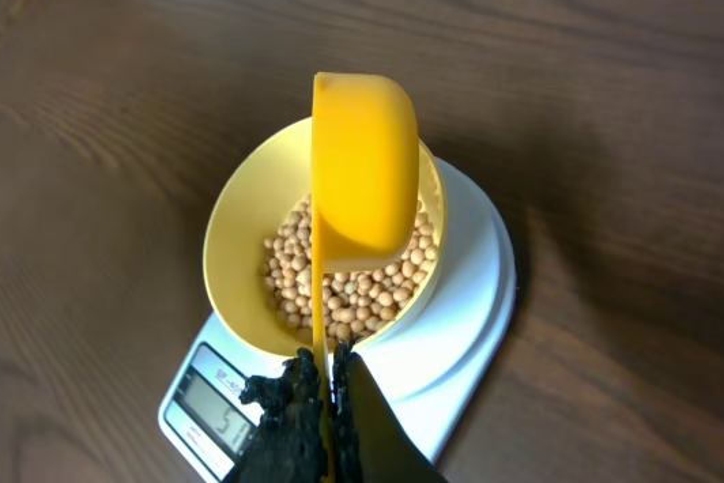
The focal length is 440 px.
Looking at the gripper, is the bright yellow scoop at pixel [361, 155] off to its left or its right? Answer: Right
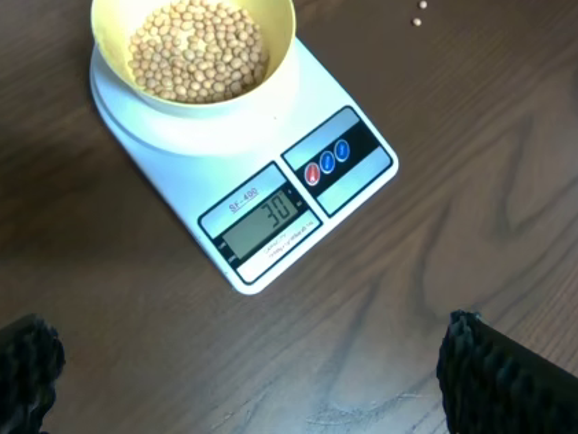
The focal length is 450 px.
Looking at the gripper, is the bowl at pixel [192, 35] off to its left or its right? Answer: Left
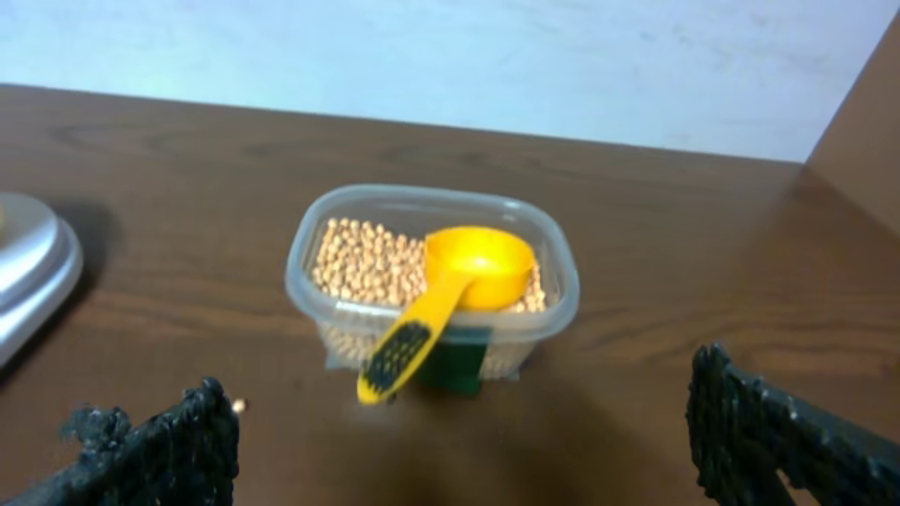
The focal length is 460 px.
Looking at the gripper, is the tub at pixel [317, 316] off to its left or its right? Answer: Left
